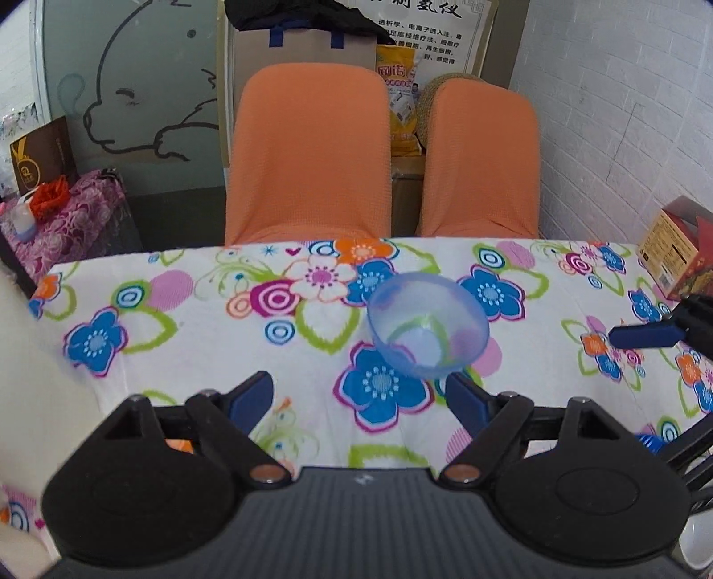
Find the difference in distance from the camera, pixel (x=248, y=84) versus pixel (x=296, y=436).
Answer: About 38.3 centimetres.
Please tell me the depth of pixel (x=448, y=135) as seen from the camera.
Answer: About 75.2 centimetres.
Of pixel (x=542, y=258) and pixel (x=541, y=233), is the latter farther from the camera?
Answer: Yes.
